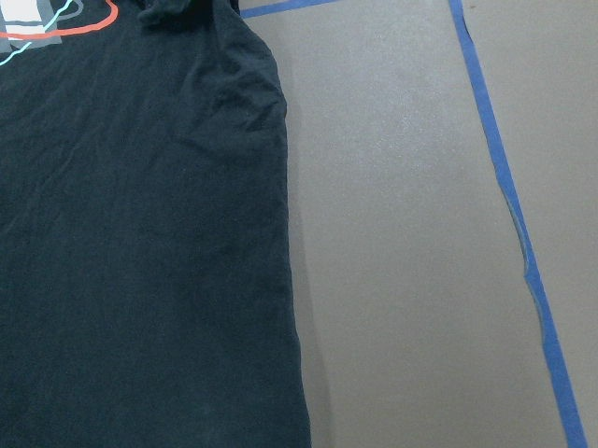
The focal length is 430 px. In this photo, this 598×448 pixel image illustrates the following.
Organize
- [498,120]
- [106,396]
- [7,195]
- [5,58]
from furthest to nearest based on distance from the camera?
[5,58] > [7,195] > [498,120] > [106,396]

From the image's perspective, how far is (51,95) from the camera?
366 millimetres

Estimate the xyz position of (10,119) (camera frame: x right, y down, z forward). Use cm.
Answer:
(-24.0, -8.5, 35.7)

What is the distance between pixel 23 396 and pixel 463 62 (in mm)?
387

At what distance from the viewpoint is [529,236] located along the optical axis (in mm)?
274

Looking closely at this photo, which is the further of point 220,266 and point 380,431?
point 220,266

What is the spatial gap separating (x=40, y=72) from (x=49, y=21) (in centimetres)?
6.4

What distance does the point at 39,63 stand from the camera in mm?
380

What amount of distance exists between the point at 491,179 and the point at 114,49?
328 mm

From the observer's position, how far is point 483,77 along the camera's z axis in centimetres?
31.9

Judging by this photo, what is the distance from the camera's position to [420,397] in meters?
0.252

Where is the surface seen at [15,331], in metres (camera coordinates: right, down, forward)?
(-0.197, 0.076, 0.298)

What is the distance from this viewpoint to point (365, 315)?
0.272 meters

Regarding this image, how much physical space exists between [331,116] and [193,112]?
10.8 cm

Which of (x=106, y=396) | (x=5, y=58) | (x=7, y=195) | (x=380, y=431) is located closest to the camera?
(x=380, y=431)

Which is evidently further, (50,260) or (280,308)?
(50,260)

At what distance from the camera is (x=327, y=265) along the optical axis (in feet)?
0.942

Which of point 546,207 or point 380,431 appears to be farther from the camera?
point 546,207

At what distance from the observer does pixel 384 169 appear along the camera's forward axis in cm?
30.5

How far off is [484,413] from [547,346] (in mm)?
54

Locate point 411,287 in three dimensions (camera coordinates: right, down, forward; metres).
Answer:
(0.071, 0.041, 0.274)

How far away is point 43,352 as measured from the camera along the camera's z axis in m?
0.290

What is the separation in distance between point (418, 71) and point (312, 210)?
137 millimetres
